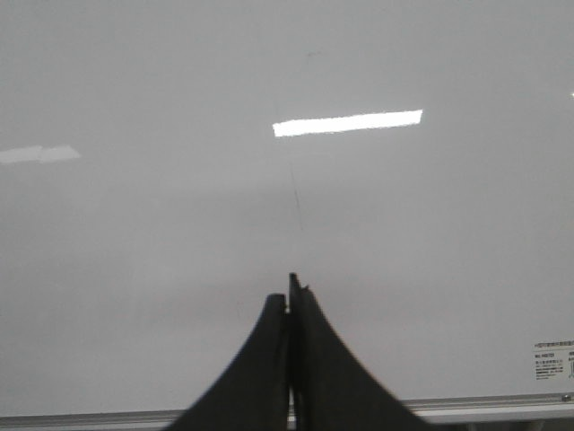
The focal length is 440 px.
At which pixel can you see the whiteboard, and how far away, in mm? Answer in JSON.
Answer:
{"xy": [135, 270], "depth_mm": 317}

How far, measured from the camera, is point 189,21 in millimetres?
305

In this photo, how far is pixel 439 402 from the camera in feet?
1.031

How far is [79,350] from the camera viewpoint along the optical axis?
324 mm

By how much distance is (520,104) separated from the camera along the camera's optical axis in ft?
0.971

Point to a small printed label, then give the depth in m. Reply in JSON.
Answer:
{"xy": [552, 360], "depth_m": 0.307}

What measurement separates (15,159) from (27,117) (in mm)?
31

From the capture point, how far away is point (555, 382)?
0.308m

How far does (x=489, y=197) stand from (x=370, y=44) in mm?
131

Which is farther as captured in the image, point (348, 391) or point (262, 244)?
point (262, 244)

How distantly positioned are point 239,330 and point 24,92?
228 millimetres

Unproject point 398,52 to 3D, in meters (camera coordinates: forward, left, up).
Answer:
(0.298, -0.077, 0.102)

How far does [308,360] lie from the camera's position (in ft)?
0.265

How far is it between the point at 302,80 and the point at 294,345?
0.243m

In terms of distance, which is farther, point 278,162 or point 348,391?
point 278,162

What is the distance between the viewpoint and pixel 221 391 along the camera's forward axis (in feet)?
0.235

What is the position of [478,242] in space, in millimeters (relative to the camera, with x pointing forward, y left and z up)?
(303, -133, -26)

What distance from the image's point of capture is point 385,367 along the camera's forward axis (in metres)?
0.313
